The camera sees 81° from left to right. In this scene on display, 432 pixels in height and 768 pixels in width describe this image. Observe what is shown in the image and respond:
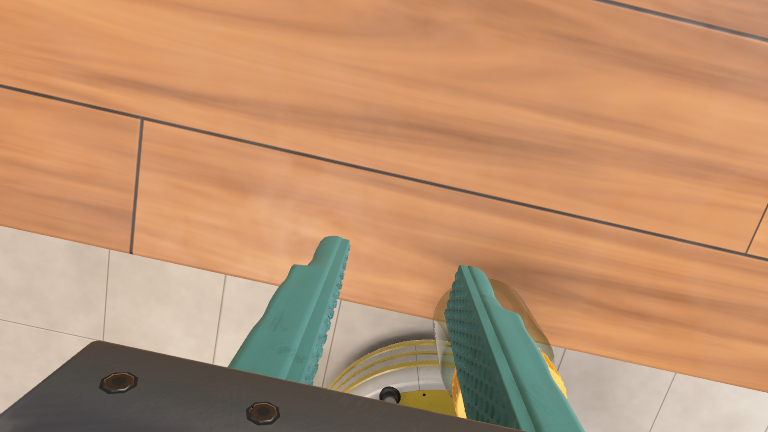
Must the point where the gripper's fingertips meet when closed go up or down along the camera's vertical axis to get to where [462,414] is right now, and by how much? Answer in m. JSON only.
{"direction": "down", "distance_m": 0.085}

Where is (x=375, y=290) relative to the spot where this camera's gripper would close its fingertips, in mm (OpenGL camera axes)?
(-12, -31, -157)

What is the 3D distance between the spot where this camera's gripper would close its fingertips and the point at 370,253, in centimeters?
15.1

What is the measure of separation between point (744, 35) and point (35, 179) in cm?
49.8

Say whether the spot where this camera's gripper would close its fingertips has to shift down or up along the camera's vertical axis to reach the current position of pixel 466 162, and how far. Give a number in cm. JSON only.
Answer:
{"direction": "up", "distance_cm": 6.3}

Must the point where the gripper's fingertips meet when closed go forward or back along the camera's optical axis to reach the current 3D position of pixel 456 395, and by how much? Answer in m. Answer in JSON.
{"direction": "forward", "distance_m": 0.064}

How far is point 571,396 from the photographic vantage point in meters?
1.201

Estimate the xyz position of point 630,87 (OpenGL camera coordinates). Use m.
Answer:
(0.165, 0.086, -0.299)

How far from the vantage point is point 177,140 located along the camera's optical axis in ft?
1.038

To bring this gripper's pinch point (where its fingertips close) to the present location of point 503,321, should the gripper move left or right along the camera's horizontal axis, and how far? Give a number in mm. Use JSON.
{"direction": "right", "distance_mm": 31}

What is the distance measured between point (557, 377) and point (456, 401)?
56 mm

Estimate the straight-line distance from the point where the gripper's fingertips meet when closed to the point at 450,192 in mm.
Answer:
149

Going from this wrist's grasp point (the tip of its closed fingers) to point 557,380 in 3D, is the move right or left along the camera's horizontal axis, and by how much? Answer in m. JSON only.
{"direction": "right", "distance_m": 0.088}

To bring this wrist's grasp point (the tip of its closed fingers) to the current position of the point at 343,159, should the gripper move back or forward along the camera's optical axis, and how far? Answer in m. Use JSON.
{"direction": "forward", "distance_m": 0.133}

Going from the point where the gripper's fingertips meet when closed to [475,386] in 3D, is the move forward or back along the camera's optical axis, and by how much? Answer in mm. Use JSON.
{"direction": "back", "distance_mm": 60}

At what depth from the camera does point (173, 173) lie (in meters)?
0.322

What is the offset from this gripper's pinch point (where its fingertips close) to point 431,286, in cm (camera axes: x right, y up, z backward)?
(3.0, -2.8, -15.5)

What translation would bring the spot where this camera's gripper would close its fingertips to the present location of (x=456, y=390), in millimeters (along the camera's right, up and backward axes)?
(35, -72, -66)

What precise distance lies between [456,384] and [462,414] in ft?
0.052

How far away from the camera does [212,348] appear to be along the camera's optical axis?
3.919ft
